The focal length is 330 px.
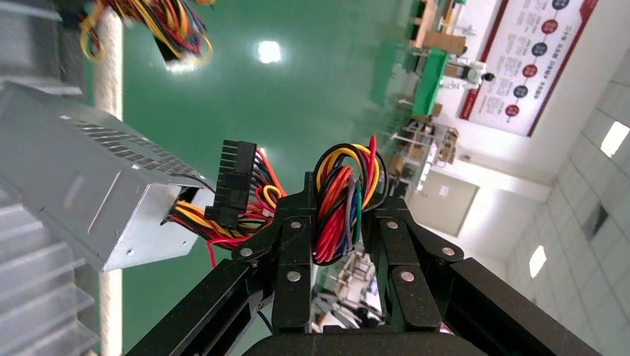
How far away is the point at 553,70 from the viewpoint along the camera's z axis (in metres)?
9.21

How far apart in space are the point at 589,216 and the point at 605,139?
2.12 metres

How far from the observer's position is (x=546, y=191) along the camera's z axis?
985.1cm

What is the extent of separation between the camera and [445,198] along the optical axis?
1114.1 centimetres

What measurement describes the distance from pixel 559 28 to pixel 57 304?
11.86 meters

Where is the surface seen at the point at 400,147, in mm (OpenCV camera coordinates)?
(2393, -998, 9365)

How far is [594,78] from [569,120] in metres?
1.21

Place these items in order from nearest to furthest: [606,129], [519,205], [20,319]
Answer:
[20,319]
[606,129]
[519,205]

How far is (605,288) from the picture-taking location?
17.645 feet

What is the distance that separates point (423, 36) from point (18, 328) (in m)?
7.97

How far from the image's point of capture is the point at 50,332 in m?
0.46

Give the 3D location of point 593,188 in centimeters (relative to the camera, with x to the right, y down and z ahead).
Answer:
(610.4, 15.7, 709.3)

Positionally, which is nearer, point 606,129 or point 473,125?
point 606,129

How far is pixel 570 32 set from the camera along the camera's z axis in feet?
28.91

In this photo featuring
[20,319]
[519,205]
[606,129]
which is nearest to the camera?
[20,319]

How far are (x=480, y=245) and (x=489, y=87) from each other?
17.288 ft

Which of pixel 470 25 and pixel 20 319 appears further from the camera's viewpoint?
pixel 470 25

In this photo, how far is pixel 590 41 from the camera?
8.62m

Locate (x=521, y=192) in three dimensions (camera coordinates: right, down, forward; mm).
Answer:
(6425, 339, 10099)

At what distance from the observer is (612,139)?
711.2 cm

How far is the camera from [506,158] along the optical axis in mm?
10297

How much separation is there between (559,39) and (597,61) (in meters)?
1.14

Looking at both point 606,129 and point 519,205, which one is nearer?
point 606,129
